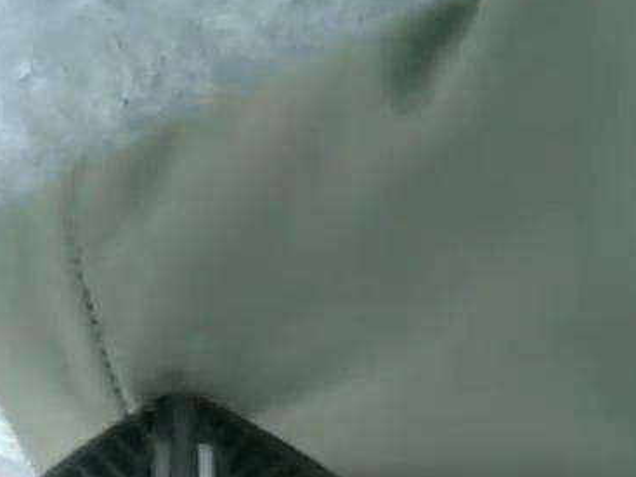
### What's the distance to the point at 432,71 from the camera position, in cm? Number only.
11.7

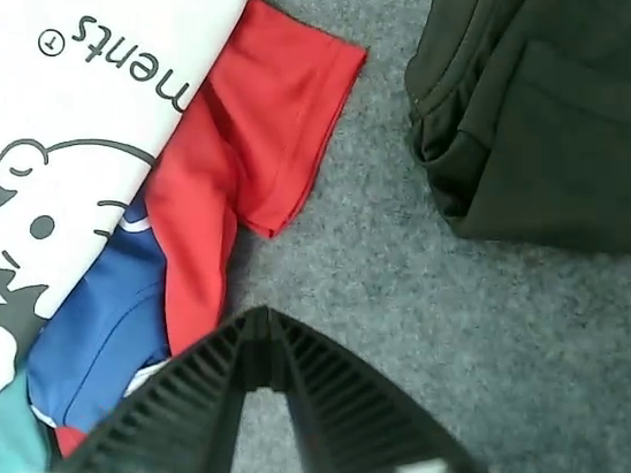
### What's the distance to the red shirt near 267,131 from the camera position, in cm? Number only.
24.3

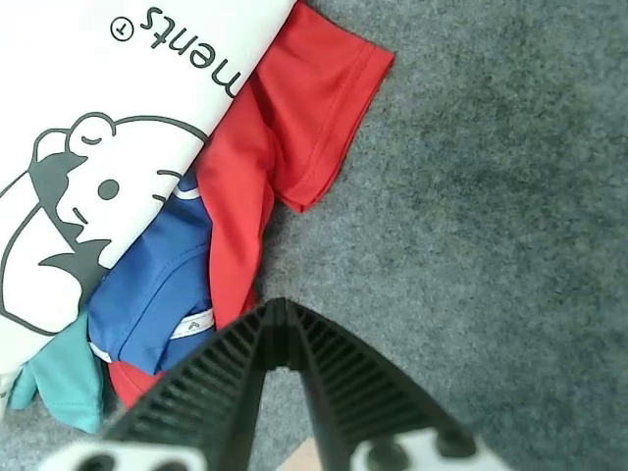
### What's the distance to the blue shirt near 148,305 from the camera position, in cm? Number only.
22.8

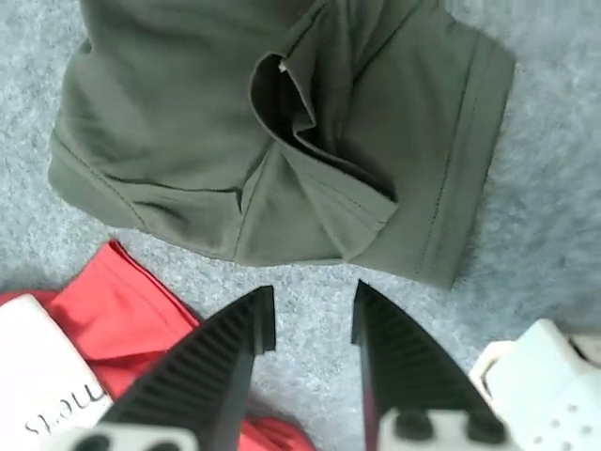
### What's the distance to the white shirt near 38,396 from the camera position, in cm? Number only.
25.3

